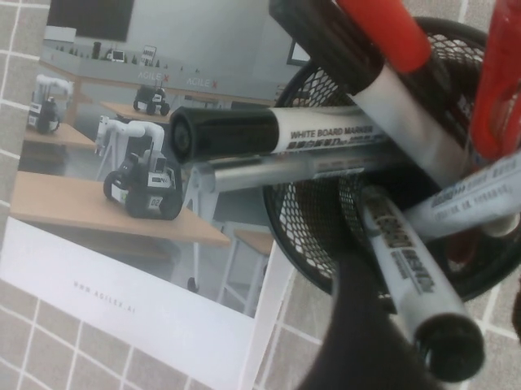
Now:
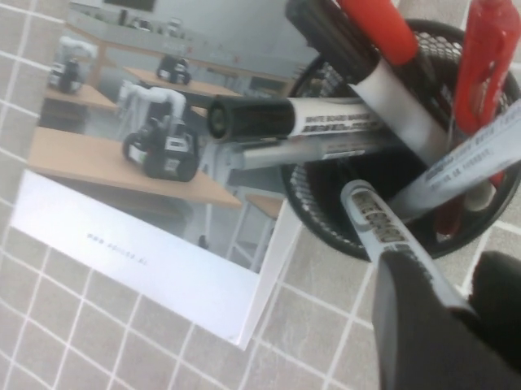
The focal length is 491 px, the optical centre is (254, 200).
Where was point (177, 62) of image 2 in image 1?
[154, 92]
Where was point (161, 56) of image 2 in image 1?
[137, 87]
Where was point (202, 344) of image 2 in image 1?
out of view
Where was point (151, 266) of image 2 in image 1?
[140, 314]
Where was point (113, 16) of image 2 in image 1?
[87, 50]
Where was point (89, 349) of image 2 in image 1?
out of view
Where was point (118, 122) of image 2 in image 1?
[98, 160]
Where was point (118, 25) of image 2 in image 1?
[92, 59]
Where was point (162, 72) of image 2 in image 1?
[139, 104]
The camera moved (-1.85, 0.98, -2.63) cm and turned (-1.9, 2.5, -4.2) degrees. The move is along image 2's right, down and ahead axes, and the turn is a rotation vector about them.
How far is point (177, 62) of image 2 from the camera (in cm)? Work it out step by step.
In image 1: (154, 92)
Lens distortion: small
Without the rotation = (154, 92) rotated by (1.9, -2.5, 4.2) degrees = (140, 66)
Shift in x = 140 - 177 = -37 px
Pixels from centre = 140 - 254 = -114 px
Depth = (focal length · move right - pixels from centre · move ahead) / shift = (491 · (-1.85) - (-114) · (-2.63)) / (-37) = (-908.35 - 299.82) / (-37) = -1208.17 / (-37) = 32.7 cm
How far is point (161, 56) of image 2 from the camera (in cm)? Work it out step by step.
In image 1: (137, 87)
Lens distortion: small
Without the rotation = (137, 87) rotated by (1.9, -2.5, 4.2) degrees = (122, 59)
Shift in x = 122 - 161 = -39 px
Pixels from centre = 122 - 254 = -132 px
Depth = (focal length · move right - pixels from centre · move ahead) / shift = (491 · (-1.85) - (-132) · (-2.63)) / (-39) = (-908.35 - 347.16) / (-39) = -1255.51 / (-39) = 32.2 cm
